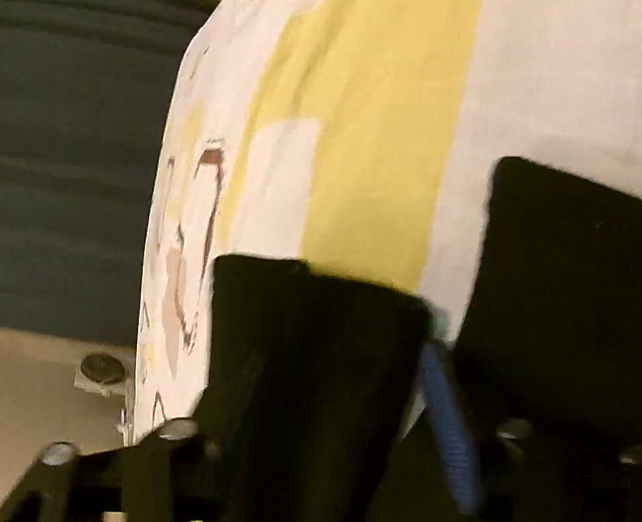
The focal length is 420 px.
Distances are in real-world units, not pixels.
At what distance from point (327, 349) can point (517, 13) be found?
13.8 cm

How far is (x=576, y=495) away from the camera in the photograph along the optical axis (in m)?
0.052

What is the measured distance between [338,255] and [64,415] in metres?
2.703

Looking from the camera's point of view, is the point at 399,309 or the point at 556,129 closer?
the point at 556,129

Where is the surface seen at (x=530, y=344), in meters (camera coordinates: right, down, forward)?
(0.053, 0.022, 0.095)

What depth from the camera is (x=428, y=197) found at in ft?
0.462

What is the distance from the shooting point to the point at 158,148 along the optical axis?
256.1cm

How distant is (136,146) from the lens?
8.231 feet

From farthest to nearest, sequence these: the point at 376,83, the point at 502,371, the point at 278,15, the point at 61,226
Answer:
1. the point at 61,226
2. the point at 278,15
3. the point at 376,83
4. the point at 502,371

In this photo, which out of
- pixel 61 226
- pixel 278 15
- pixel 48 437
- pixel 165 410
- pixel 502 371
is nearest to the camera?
pixel 502 371

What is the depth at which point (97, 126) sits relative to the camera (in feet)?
7.833

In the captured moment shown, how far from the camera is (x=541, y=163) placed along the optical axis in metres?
0.100

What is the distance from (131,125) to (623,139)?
2.873 meters

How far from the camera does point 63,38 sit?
2132mm

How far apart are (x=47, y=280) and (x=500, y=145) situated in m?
3.148

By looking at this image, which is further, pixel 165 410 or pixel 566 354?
pixel 165 410

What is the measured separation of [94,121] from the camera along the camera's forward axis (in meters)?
2.369

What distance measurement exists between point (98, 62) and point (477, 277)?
2974 mm

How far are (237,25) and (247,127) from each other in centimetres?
26.2

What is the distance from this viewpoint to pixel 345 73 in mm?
204

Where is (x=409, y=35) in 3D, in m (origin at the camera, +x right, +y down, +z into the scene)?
(0.037, -0.097, 0.157)

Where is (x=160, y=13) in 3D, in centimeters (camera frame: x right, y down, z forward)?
(-112.1, -166.2, 231.2)
